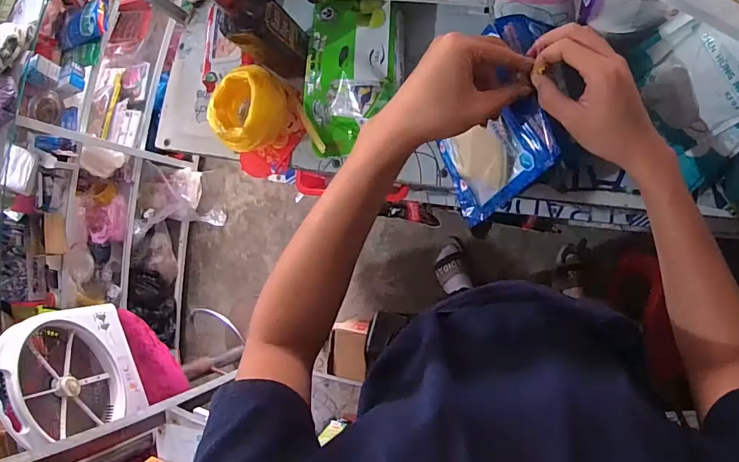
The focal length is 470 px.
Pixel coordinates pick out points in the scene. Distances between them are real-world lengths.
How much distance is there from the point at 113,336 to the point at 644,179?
1.082 m

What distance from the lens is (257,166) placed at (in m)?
0.666

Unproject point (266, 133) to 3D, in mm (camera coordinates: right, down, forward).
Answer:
(-142, -128, 615)

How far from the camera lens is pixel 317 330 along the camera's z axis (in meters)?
0.434

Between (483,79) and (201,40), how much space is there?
54.0cm

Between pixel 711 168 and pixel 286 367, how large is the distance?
54.3 cm

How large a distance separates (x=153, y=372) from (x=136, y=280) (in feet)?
2.535

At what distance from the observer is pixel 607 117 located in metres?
0.341

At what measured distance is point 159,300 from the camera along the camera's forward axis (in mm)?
1705

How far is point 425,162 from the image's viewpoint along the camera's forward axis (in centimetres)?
60.6

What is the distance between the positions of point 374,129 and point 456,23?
32.8cm

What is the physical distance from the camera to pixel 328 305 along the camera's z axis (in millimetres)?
432

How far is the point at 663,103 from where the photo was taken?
1.343ft

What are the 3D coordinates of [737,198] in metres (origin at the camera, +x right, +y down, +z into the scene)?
(0.461, -0.023, 0.453)

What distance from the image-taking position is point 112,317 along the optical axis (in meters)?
0.977

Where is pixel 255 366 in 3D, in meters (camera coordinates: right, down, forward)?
(-0.109, 0.129, 0.419)

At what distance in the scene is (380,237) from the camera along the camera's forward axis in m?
1.661

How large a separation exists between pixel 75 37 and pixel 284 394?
139.5 centimetres
